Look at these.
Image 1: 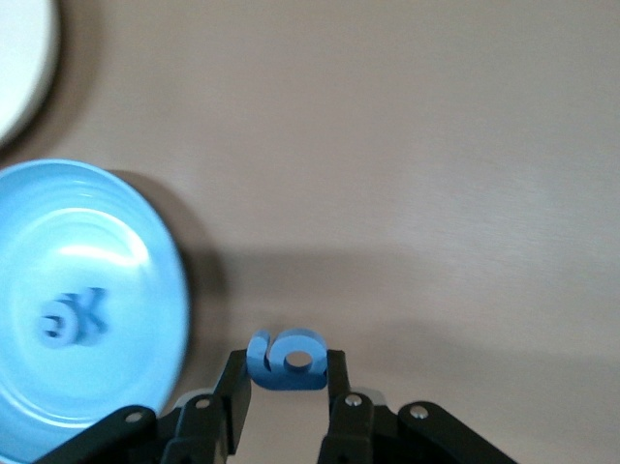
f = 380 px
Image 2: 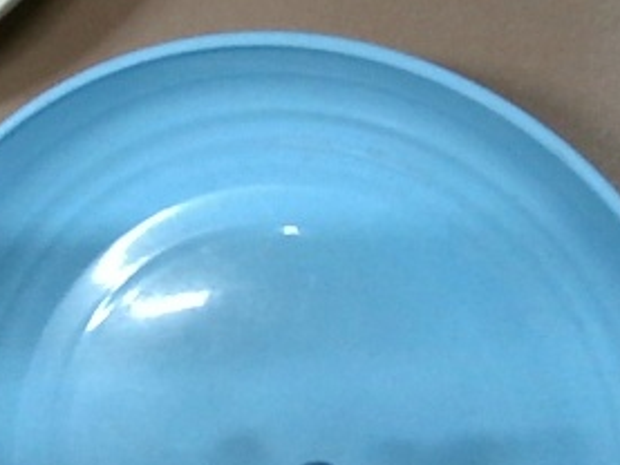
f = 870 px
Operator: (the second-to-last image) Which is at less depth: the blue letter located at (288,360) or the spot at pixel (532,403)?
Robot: The blue letter located at (288,360)
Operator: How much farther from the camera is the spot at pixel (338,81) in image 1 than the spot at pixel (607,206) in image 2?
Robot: 7.2 centimeters
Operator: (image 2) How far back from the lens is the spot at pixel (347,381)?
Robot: Roughly 19.7 centimeters
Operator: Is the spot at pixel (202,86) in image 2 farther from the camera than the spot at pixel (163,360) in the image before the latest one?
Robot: No
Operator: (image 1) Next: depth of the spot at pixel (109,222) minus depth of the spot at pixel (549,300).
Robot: Roughly 4.8 centimeters
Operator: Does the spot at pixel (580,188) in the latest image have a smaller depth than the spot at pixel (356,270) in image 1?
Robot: Yes
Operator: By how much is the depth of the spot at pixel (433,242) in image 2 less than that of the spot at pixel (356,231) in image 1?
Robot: 3.7 centimeters
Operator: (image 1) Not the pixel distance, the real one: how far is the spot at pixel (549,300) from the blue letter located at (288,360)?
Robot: Roughly 15.0 centimeters
